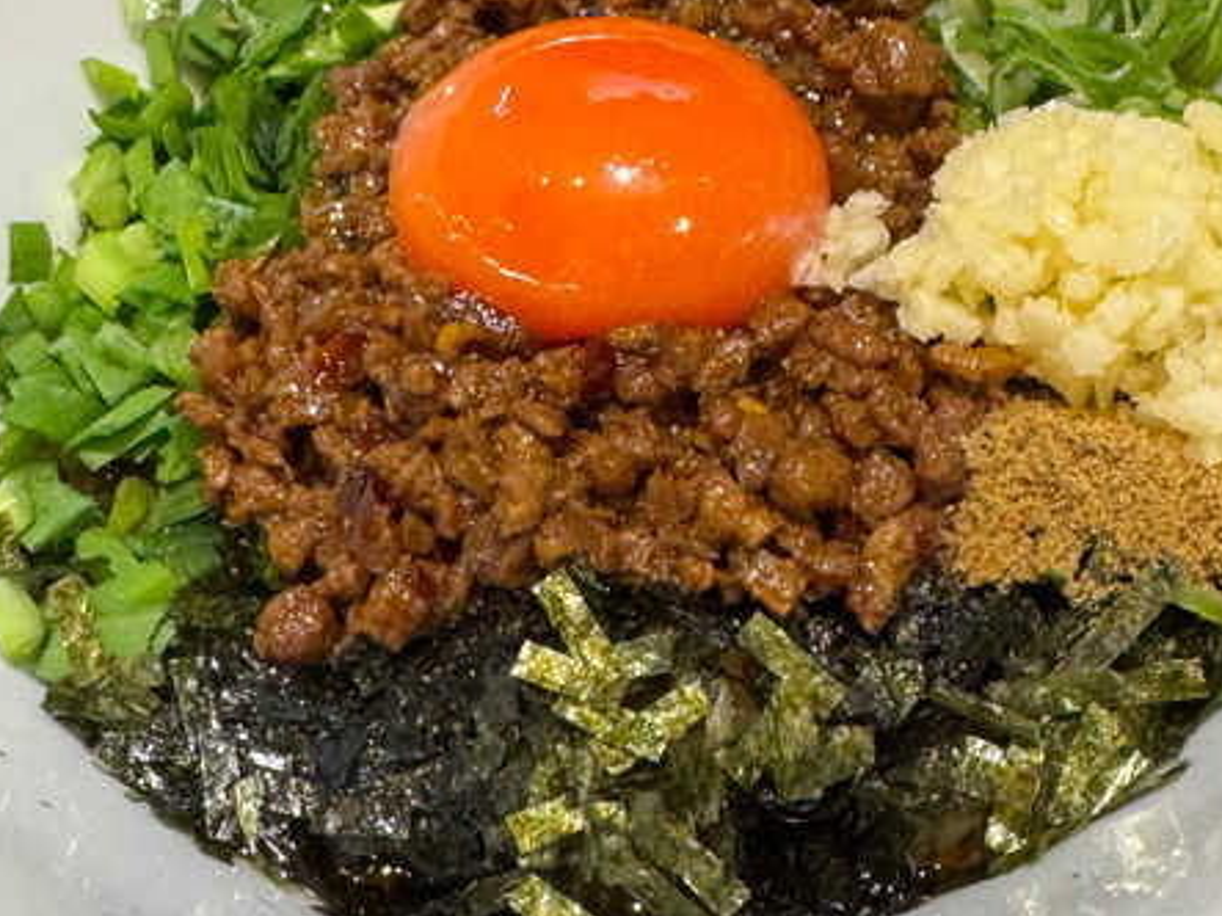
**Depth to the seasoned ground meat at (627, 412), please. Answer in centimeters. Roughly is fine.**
Approx. 21 centimeters

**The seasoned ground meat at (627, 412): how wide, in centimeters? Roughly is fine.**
Approx. 8 centimeters

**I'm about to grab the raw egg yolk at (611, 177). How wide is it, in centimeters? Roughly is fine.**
Approx. 4 centimeters

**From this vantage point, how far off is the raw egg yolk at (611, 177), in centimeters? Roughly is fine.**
Approx. 21 centimeters

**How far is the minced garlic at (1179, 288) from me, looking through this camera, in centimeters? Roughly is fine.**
Approx. 20 centimeters

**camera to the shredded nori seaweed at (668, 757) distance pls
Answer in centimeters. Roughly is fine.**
Approx. 19 centimeters

